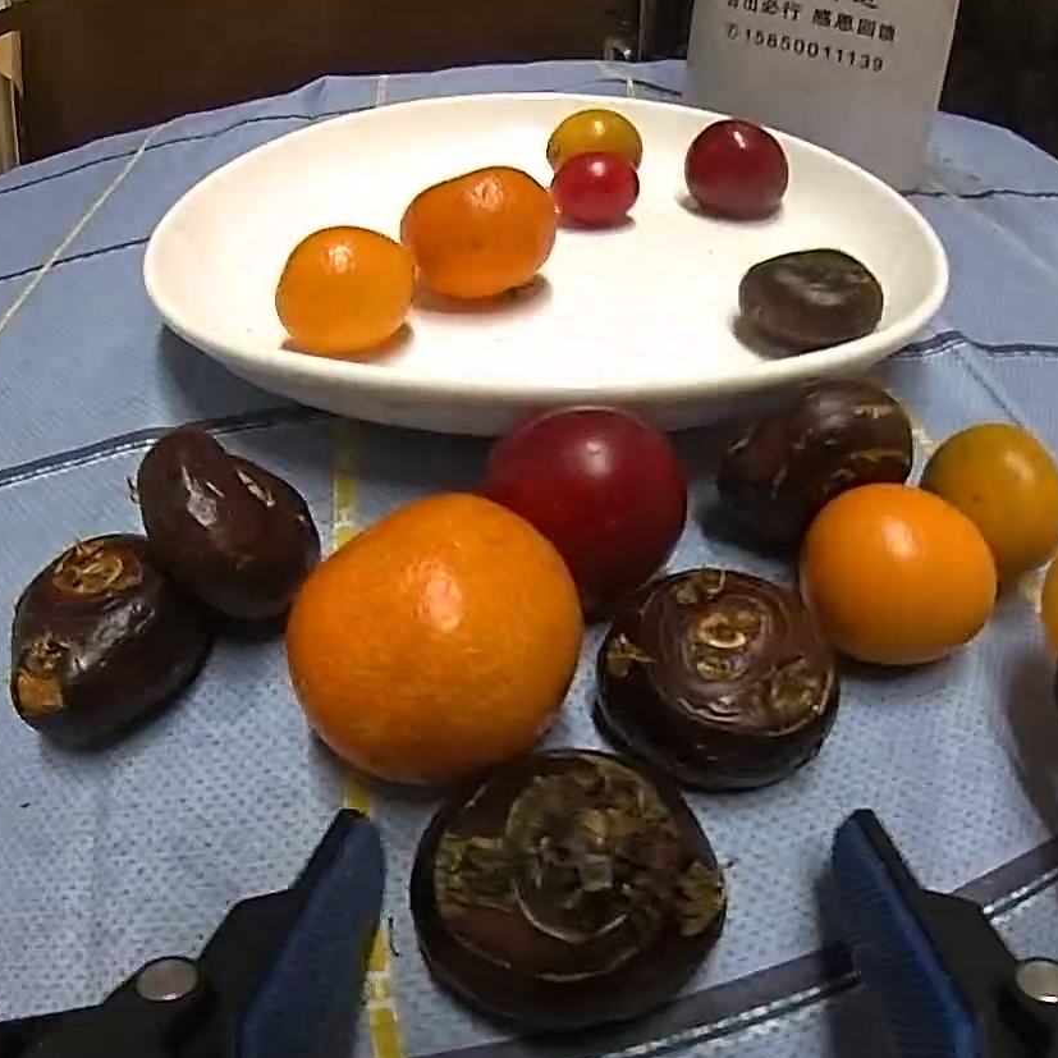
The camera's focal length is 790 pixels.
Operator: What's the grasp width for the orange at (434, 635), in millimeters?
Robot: 44 millimeters
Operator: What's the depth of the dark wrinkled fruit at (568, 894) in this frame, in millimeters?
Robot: 98 millimeters
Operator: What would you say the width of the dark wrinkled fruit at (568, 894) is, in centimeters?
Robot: 4.3 centimeters
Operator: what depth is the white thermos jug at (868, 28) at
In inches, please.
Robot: 10.7 inches
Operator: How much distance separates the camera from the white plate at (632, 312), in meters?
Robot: 0.223 meters
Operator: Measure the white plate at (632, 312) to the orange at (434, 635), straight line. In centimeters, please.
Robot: 15.5 centimeters
